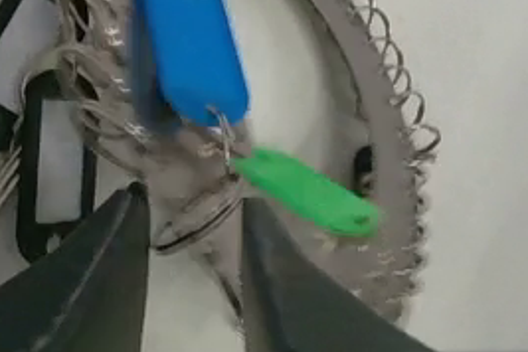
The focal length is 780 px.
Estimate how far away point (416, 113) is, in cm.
30.0
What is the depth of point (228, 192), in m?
0.195
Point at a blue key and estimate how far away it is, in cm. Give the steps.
Location: (186, 62)
Edge pixels: (133, 40), (232, 36)
Size in pixels = √((232 - 133)² + (40 - 36)²) = 99 px
Physical size ≈ 2.5 cm
Depth = focal length · physical size / size in pixels = 780 · 2.5 / 99 = 19.7 cm
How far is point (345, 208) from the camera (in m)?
0.198
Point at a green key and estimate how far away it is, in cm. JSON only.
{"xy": [309, 194], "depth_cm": 19.5}
